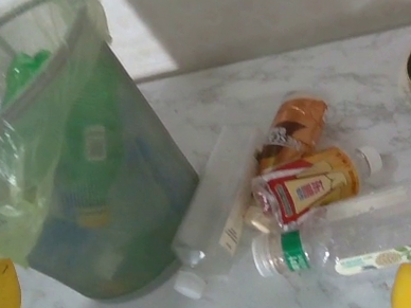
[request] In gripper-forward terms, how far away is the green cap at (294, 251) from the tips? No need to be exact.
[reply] About 23 centimeters
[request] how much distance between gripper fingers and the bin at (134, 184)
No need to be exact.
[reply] About 33 centimeters
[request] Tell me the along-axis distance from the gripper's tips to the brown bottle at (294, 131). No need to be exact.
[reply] About 35 centimeters
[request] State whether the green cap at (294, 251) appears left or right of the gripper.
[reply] Right
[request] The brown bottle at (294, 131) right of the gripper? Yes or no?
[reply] Yes
